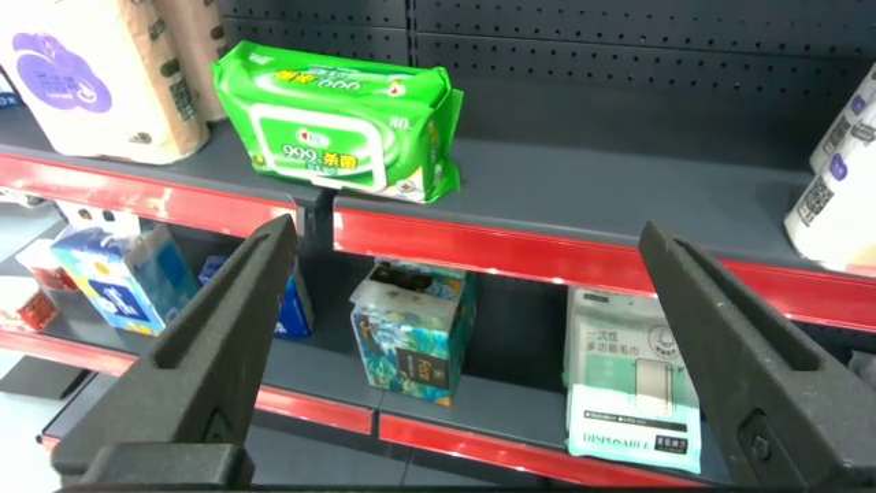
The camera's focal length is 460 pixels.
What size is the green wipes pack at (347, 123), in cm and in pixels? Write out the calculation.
Actual span ≈ 19.1 cm
Edge pixels: (223, 107), (451, 138)
Apparent span = √((451 − 223)² + (138 − 107)²) = 230 px
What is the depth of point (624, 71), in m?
0.56
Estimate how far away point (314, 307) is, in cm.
82.8
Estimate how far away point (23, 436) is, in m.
1.19
